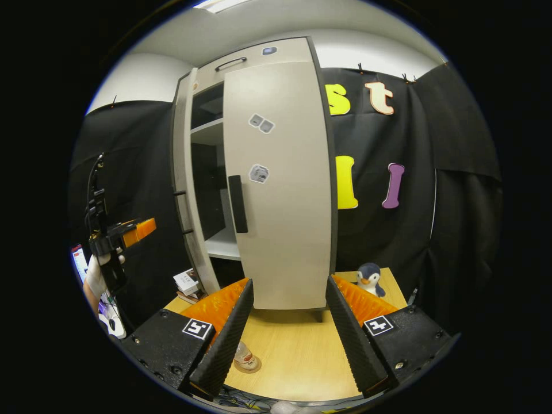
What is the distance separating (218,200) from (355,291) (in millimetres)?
840

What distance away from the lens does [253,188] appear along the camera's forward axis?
42.1cm

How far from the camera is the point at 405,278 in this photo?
1.080 meters

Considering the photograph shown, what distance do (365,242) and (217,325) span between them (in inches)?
46.08

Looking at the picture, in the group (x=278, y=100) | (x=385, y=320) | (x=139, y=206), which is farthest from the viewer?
(x=139, y=206)

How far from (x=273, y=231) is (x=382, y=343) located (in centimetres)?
39.2

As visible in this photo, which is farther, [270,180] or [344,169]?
[344,169]

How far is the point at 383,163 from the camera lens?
95.4cm

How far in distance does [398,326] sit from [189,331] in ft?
0.333

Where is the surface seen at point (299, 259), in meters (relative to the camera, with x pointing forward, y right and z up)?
(0.448, 0.060, -0.146)

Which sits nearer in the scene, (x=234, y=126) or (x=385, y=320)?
(x=385, y=320)

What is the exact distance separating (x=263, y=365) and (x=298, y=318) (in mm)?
265

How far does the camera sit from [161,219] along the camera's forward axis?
3.323ft

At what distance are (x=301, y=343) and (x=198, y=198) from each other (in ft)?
2.446

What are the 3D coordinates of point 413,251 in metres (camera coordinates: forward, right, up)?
(1.040, 0.970, -0.327)

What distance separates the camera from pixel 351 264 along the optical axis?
43.90 inches

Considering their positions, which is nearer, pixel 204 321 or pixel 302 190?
pixel 204 321

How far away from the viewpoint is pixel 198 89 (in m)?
0.528

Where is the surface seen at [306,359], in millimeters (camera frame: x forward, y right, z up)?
(392, 95, -532)

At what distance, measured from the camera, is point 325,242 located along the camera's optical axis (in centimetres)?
43.6

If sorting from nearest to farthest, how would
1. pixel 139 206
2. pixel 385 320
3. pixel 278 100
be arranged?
pixel 385 320 → pixel 278 100 → pixel 139 206

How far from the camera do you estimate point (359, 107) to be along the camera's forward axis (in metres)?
0.897

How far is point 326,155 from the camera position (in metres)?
0.403
